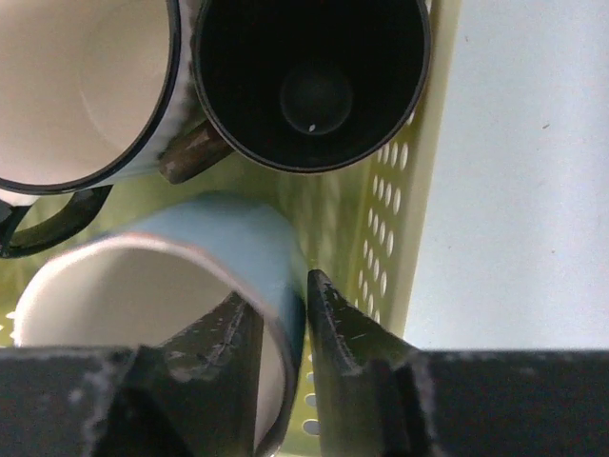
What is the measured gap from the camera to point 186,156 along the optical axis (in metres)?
0.133

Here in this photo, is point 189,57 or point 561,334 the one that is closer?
point 189,57

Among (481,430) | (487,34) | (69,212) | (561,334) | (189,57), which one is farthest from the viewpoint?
(561,334)

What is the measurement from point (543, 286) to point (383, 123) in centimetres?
14.7

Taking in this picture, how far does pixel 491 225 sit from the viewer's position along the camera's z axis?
0.207 meters

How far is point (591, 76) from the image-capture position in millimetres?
191

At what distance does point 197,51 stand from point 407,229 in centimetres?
8.1

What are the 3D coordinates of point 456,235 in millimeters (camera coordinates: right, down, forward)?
(76, 4, 209)

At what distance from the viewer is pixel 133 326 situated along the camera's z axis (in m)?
0.140

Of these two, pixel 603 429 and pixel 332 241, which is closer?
pixel 603 429

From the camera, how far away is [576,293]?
21.2 cm

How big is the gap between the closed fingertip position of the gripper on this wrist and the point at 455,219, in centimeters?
10.4

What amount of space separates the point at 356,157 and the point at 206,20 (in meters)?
0.056

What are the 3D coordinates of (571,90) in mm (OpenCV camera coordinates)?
(123, -63, 193)

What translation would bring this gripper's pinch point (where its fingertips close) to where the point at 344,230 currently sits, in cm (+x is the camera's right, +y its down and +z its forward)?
(2.8, -1.7, 6.0)

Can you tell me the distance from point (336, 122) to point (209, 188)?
7.2 cm

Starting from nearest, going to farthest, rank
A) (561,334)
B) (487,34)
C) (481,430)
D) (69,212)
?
(481,430), (69,212), (487,34), (561,334)

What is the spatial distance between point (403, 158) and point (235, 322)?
77mm

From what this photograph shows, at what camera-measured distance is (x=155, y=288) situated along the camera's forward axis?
14.4 centimetres

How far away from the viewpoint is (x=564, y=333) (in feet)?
0.709

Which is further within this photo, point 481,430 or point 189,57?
point 189,57

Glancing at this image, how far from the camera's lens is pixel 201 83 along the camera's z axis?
11.4 cm

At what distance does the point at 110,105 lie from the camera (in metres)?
0.201

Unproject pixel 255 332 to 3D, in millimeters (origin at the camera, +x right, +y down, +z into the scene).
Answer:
(-12, 26, 101)

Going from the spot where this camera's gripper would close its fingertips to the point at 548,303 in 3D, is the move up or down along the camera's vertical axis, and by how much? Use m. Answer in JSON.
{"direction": "down", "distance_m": 0.020}

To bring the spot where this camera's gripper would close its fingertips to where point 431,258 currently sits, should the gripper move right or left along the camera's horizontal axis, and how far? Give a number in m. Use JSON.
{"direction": "right", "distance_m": 0.072}

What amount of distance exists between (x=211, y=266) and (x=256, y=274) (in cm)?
1.6
